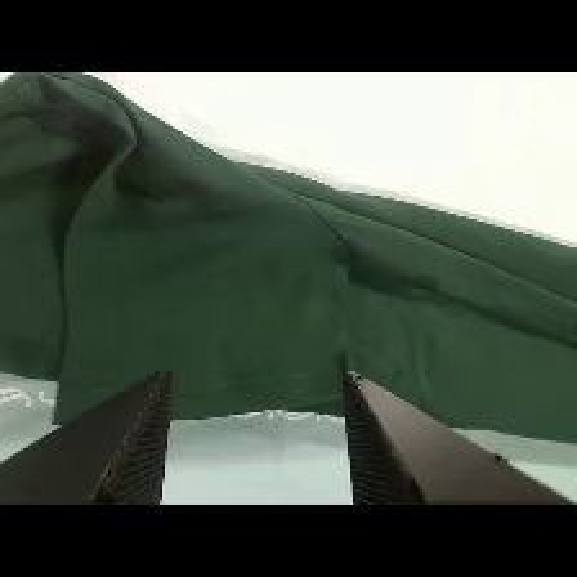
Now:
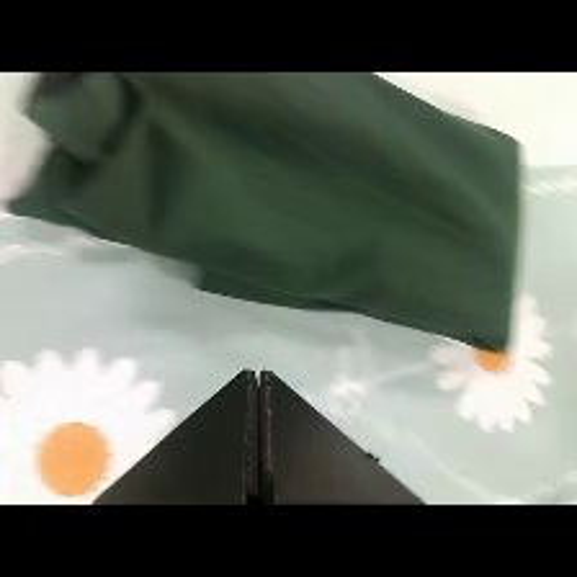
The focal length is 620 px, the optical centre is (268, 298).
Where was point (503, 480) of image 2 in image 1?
out of view
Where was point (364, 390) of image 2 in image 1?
out of view
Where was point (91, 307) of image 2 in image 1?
[201, 473]
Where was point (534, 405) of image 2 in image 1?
out of view
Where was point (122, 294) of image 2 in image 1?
[231, 465]
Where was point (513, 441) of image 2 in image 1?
out of view
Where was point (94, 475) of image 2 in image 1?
out of view
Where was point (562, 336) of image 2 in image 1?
out of view
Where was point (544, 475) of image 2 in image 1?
out of view
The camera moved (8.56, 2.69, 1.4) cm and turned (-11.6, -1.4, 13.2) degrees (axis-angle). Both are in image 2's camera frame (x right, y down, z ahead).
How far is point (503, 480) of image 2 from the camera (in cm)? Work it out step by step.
Match in image 1: out of view, so can't triangulate
Depth by eye ≈ 46.8 cm
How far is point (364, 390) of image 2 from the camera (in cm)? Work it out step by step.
Match in image 1: out of view, so can't triangulate
Depth by eye ≈ 42.0 cm
